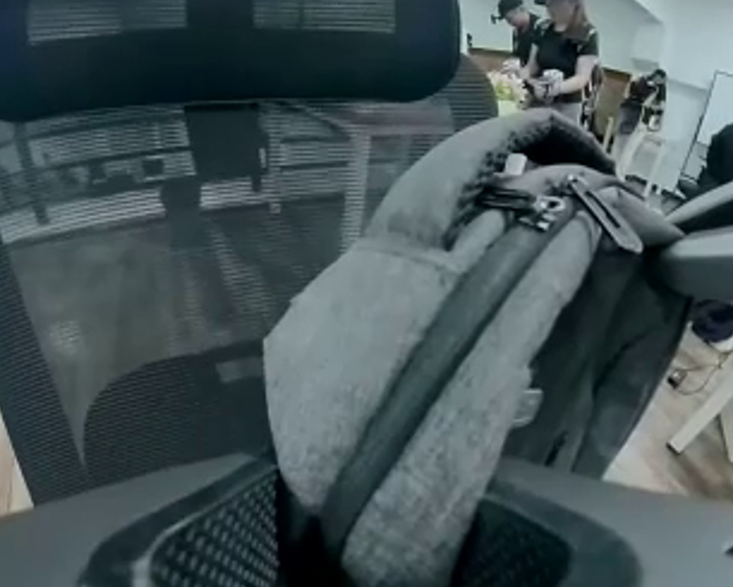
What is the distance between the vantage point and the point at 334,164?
0.304 metres

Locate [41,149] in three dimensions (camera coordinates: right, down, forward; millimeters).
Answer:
(-251, -107, 208)

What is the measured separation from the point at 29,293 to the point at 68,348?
57 mm

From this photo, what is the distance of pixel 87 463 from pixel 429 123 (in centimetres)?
47.8

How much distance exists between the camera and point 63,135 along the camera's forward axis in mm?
212

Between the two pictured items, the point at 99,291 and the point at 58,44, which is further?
the point at 99,291

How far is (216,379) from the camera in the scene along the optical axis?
1.035 feet

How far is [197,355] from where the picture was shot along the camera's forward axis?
30.4 centimetres

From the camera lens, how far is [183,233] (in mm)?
275

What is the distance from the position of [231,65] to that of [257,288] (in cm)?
18.3

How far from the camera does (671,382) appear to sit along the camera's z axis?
49.05 inches

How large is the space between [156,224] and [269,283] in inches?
4.25

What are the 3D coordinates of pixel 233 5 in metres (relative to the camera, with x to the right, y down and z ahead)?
(-0.090, -0.194, 0.193)

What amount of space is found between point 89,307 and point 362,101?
28.9 centimetres

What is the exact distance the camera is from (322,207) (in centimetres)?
31.1

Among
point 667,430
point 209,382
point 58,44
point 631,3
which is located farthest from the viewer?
point 631,3

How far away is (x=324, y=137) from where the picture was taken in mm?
294

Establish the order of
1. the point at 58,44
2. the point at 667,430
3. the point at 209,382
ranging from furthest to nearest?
the point at 667,430
the point at 209,382
the point at 58,44

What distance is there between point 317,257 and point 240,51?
0.180m

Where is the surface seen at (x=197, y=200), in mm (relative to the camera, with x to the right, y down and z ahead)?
(-138, -75, 271)

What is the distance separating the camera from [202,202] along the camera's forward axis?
273 millimetres

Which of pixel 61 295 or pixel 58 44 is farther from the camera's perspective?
pixel 61 295
